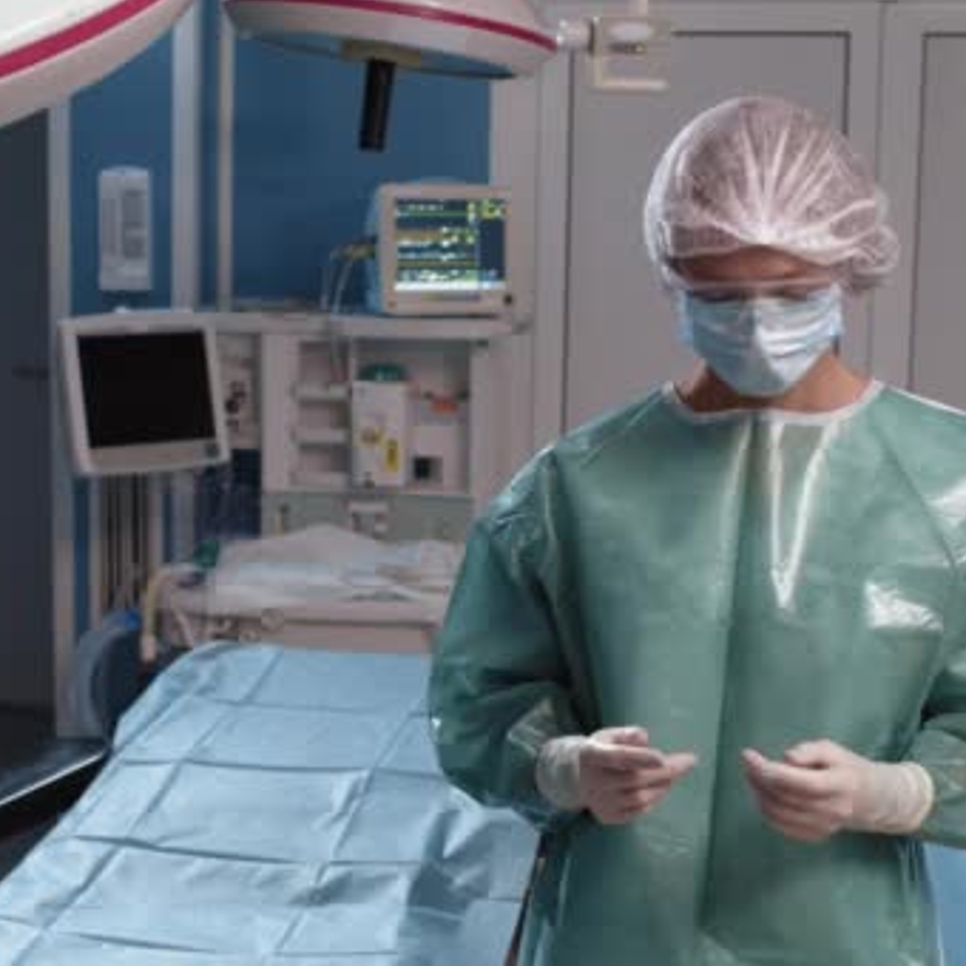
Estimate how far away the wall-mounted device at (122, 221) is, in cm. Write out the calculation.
Endpoints: (125, 165), (125, 293)
Physical size ≈ 30.8 cm
Size in the image = 293 − 165 = 128 px
Focal length ≈ 1670 px
Depth = focal length × physical size / size in the image = 1670 × 30.8 / 128 = 401.8 cm
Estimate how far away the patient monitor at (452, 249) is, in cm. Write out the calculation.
Endpoints: (374, 248), (510, 248)
Physical size ≈ 30.0 cm
Size in the image = 510 − 374 = 136 px
Depth = focal length × physical size / size in the image = 1670 × 30.0 / 136 = 368.4 cm
